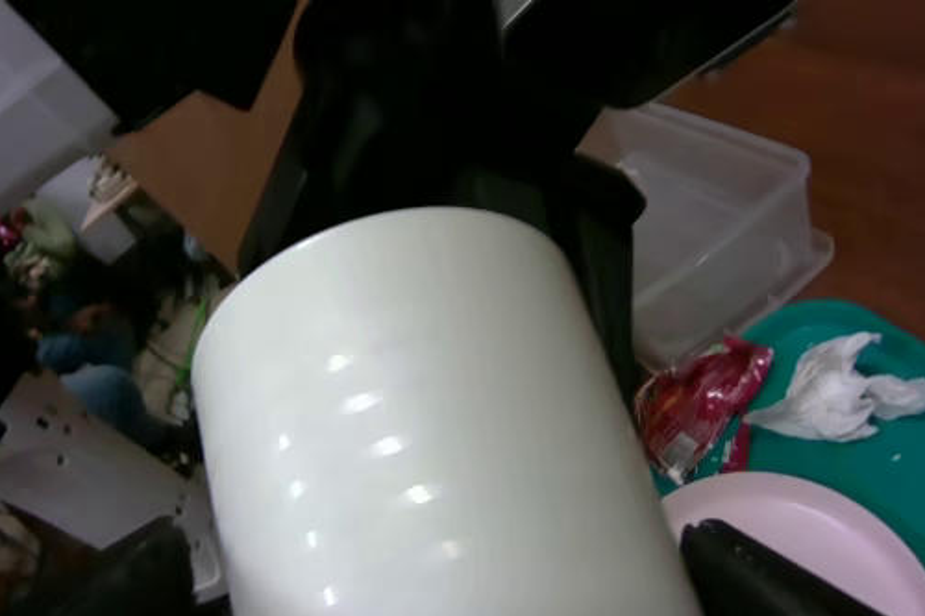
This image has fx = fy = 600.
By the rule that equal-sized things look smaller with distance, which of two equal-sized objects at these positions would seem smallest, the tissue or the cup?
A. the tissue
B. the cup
A
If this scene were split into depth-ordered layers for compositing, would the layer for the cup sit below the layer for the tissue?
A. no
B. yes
A
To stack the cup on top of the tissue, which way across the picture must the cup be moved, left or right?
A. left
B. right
B
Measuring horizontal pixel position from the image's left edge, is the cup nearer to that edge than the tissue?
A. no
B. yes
B
